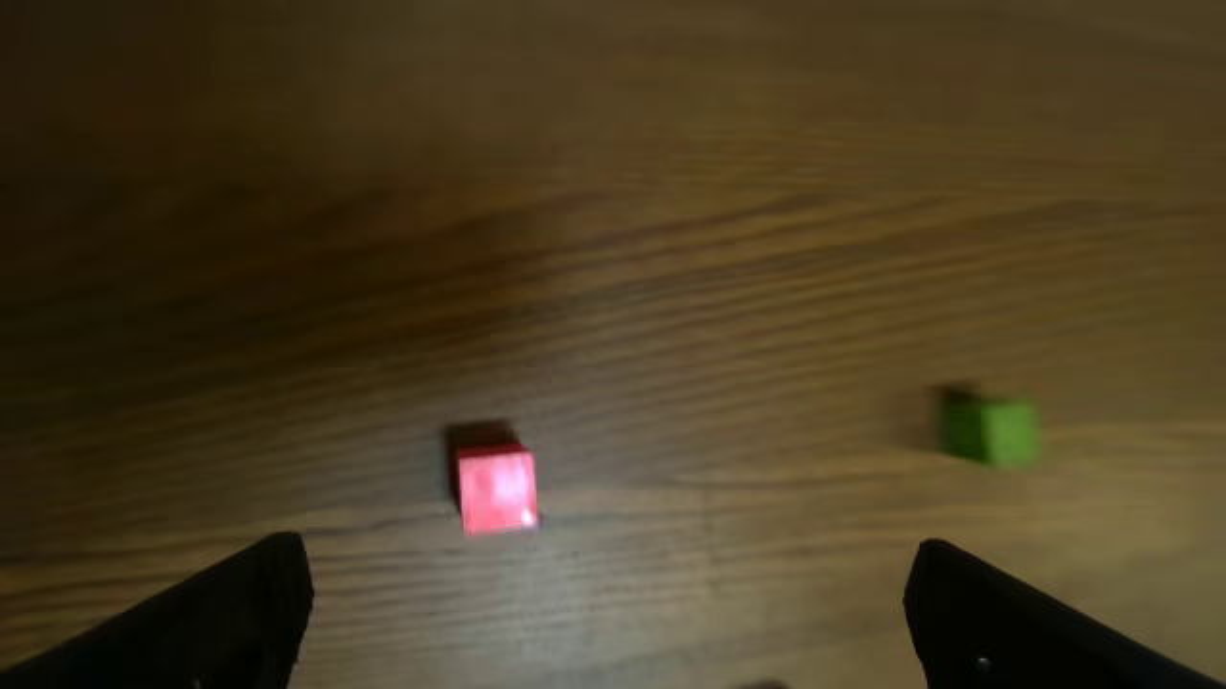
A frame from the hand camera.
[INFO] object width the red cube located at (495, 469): 27mm
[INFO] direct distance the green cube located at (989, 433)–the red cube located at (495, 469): 230mm
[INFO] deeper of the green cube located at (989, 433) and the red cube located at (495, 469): The green cube
